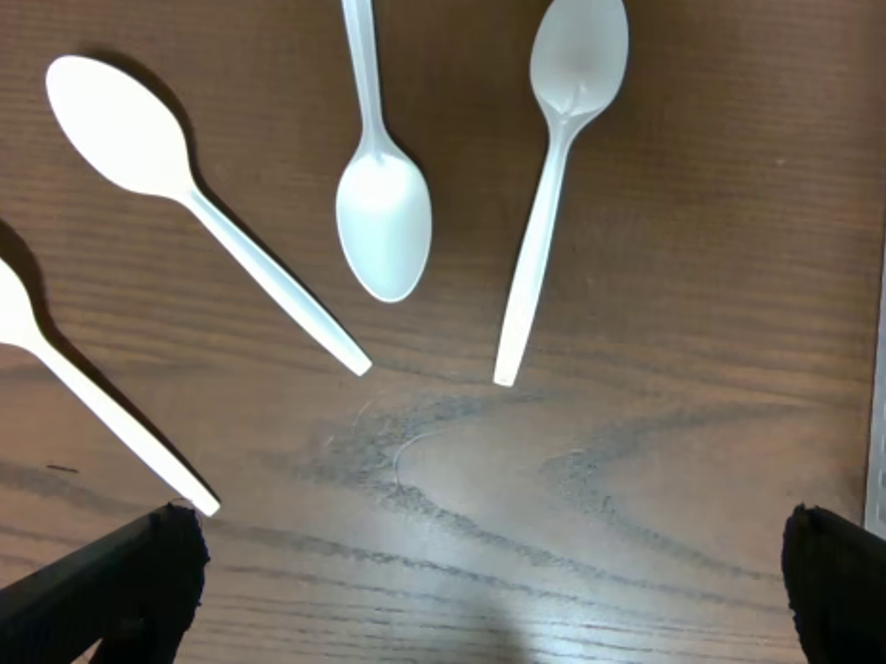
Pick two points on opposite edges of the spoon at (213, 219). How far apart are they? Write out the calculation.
Actual size ≈ 17.2 cm
Edge pixels: (54, 61), (365, 371)
Size in pixels = sqrt((365 - 54)^2 + (371 - 61)^2) = 439 px
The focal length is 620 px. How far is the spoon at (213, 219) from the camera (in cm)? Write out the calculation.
Depth = focal length * actual size / size in pixels = 620 * 17.2 / 439 = 24.3 cm
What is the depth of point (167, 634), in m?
0.086
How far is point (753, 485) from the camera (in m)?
0.256
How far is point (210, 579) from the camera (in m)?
0.265
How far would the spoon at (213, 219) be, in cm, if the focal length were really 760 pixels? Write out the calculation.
Depth = focal length * actual size / size in pixels = 760 * 17.2 / 439 = 29.8 cm
